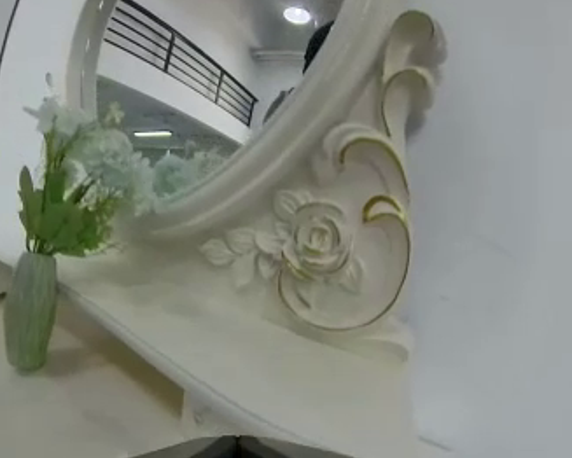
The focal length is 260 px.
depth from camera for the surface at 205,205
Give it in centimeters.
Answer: Approximately 27.7 centimeters.
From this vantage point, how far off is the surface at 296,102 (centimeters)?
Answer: It's 24.6 centimeters away.
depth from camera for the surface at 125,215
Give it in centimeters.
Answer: Close to 24.1 centimeters.
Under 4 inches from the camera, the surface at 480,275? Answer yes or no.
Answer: No.
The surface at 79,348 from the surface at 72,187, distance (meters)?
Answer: approx 0.197 meters
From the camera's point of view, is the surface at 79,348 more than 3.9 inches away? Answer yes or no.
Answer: Yes.
